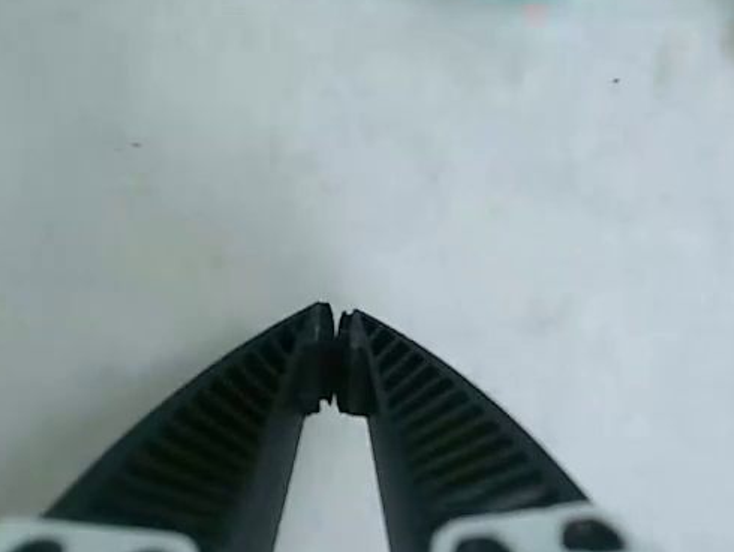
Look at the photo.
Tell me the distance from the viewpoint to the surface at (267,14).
17.2 centimeters
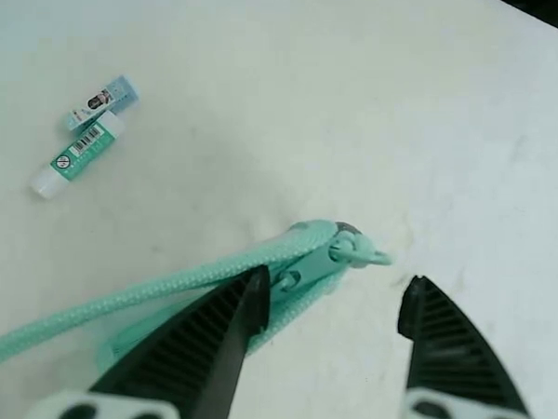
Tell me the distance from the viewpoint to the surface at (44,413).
7.4 centimeters
